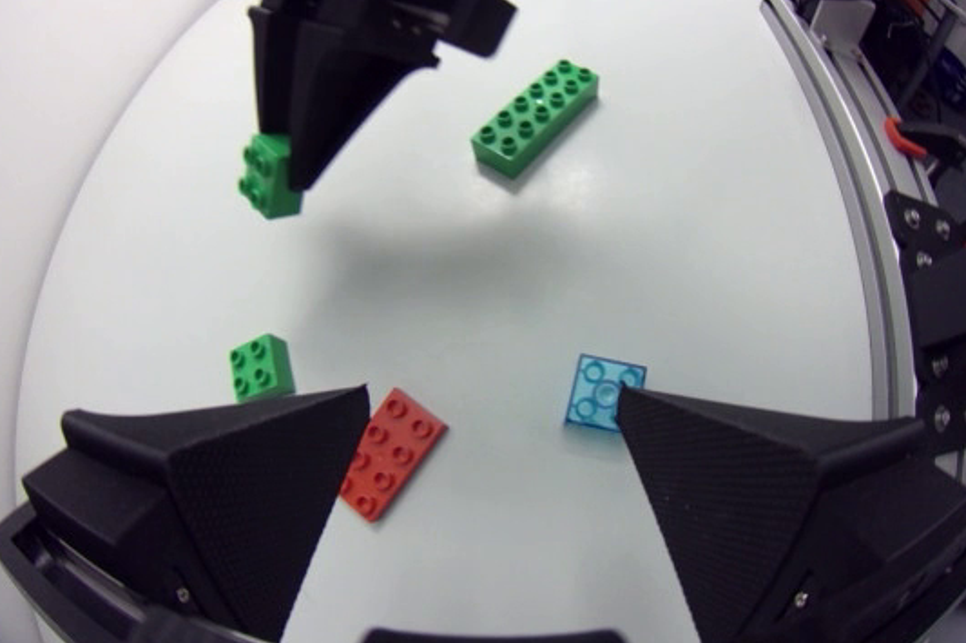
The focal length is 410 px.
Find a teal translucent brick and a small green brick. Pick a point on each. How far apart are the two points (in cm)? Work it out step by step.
Teal translucent brick: pixel (604, 374), depth ≈ 17.1 cm
Small green brick: pixel (261, 368), depth ≈ 19.3 cm
Offset across the image ≈ 17.1 cm
Depth offset = 19.3 − 17.1 = 2.2 cm
Straight-line distance = √(offset across the image² + depth offset²) = √(17.1² + 2.2²) = 17.2 cm
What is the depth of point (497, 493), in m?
0.176
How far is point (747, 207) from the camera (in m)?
0.210
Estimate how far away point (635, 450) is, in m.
0.106
